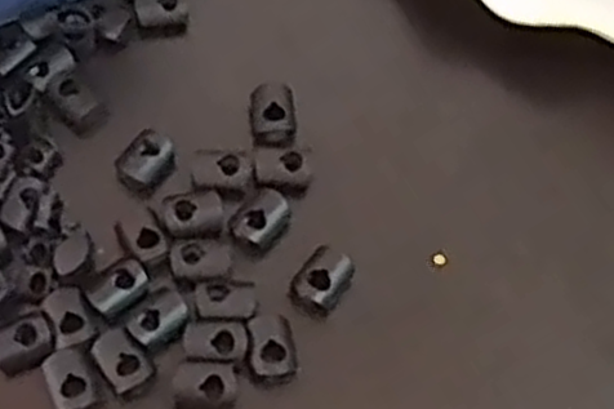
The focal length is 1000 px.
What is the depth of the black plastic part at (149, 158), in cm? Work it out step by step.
Edge pixels: (168, 137), (124, 186)
True size: about 2.3 cm
Size in the image = sqrt((168 - 124)^2 + (186 - 137)^2) = 66 px
Depth = focal length * true size / size in the image = 1000 * 2.3 / 66 = 34.8 cm
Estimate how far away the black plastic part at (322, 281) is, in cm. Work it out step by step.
Edge pixels: (342, 252), (303, 309)
True size: about 2.3 cm
Size in the image = sqrt((342 - 303)^2 + (309 - 252)^2) = 69 px
Depth = focal length * true size / size in the image = 1000 * 2.3 / 69 = 33.3 cm
